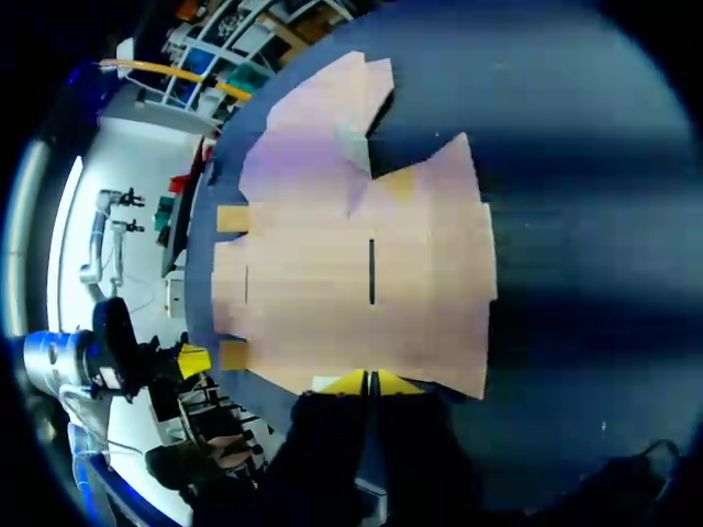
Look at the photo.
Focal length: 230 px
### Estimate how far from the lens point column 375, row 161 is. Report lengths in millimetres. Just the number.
161

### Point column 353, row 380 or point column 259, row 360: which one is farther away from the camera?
point column 259, row 360

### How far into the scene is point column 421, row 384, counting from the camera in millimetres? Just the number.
130

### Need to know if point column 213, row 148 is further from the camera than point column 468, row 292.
Yes

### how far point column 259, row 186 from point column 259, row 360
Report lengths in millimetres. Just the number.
221

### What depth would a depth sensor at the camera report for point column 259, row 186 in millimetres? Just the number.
261

